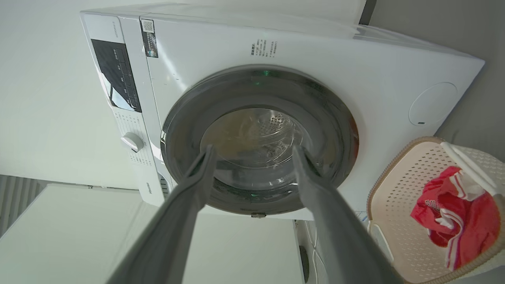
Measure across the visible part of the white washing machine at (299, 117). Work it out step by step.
Real size: about 83.1 cm
Edge pixels: (107, 100), (436, 130)
Size in the image = sqrt((436 - 107)^2 + (130 - 100)^2) = 330 px
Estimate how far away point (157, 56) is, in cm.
38.4
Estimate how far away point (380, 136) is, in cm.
49.3
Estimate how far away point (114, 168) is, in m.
1.292
